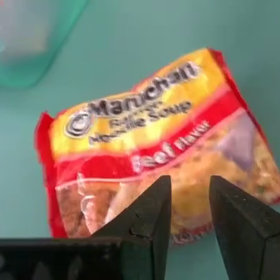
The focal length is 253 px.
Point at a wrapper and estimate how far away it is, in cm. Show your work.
Location: (158, 148)
Opposite edges: (48, 206), (255, 120)
Apparent size = √((255 − 48)² + (206 − 120)²) = 224 px
Physical size ≈ 12.3 cm
Depth = focal length × physical size / apparent size = 253 × 12.3 / 224 = 13.9 cm
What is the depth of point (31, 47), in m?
0.205
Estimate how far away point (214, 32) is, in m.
0.218
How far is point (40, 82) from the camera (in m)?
0.225
